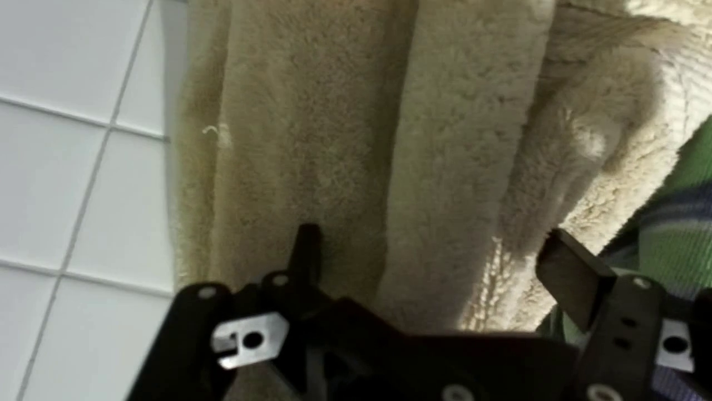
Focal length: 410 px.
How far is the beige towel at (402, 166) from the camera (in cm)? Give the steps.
Physical size ≈ 18.3 cm
Edges: (173, 166), (673, 166)
Apparent size = 673 - 173 = 500 px
Distance = focal length · physical size / apparent size = 410 · 18.3 / 500 = 15.0 cm
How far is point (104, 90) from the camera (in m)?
0.20
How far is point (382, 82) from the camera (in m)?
0.14
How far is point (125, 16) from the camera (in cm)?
20.1
